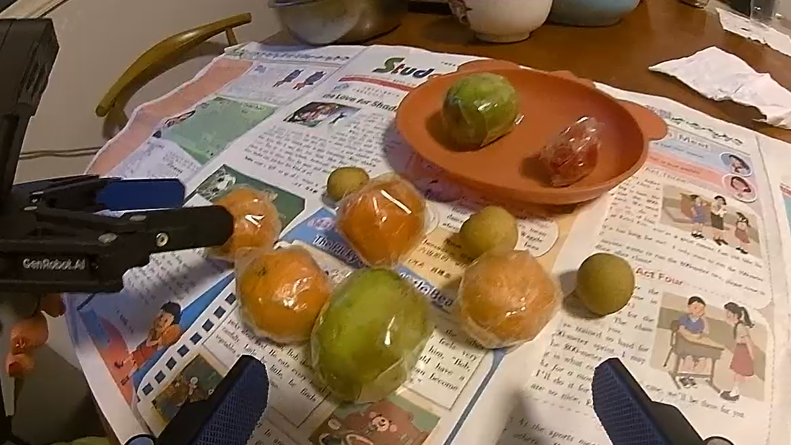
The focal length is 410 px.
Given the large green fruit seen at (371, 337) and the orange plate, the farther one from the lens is the orange plate.
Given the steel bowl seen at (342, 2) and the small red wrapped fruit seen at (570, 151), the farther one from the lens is the steel bowl.
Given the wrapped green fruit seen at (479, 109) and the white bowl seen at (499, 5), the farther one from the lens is the white bowl.
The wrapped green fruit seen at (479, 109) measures 4.9 cm across.
